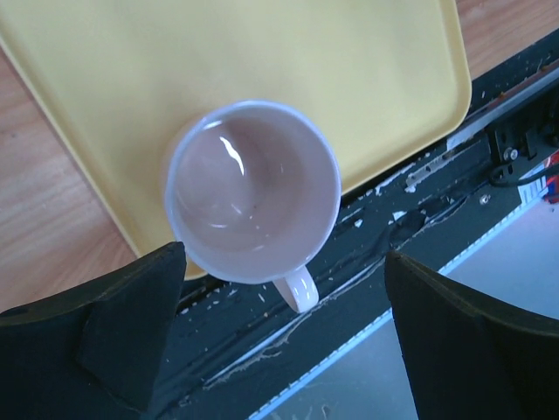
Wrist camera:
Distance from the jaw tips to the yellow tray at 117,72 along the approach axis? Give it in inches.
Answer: Approx. 4.4 inches.
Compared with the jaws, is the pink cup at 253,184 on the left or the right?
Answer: From what I can see, left.
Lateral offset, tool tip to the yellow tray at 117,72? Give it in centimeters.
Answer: 10.2 centimeters left, roughly.
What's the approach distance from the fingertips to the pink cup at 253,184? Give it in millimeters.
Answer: The pink cup at 253,184 is 89 millimeters ahead.
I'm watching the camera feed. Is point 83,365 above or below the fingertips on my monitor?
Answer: In the shot, point 83,365 is below the fingertips.
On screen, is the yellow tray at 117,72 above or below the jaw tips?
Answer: In the image, the yellow tray at 117,72 is above the jaw tips.
